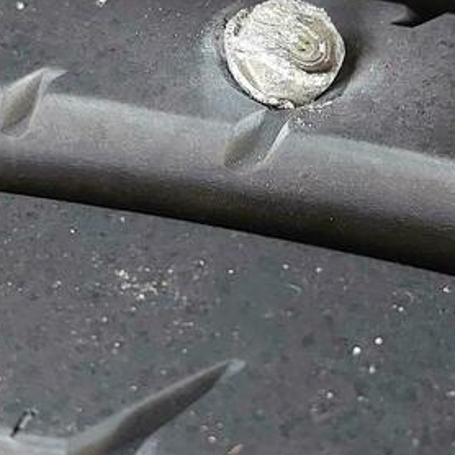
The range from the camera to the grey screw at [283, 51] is 5.6 inches.
